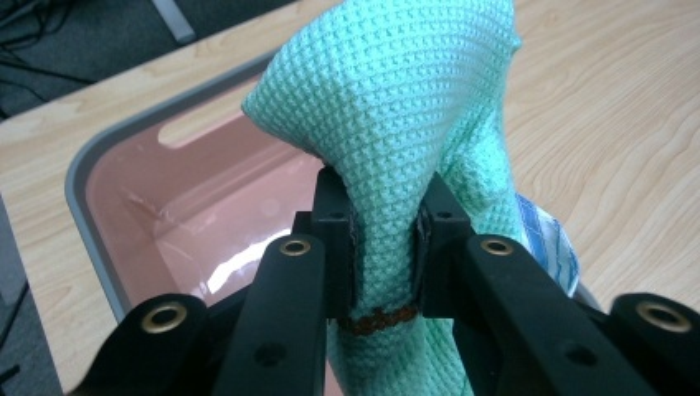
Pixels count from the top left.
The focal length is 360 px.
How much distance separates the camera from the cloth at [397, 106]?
8.2 centimetres
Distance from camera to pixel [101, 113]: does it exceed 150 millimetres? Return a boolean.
true
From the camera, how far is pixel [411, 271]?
9.1 centimetres
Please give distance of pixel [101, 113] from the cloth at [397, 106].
34.8 centimetres
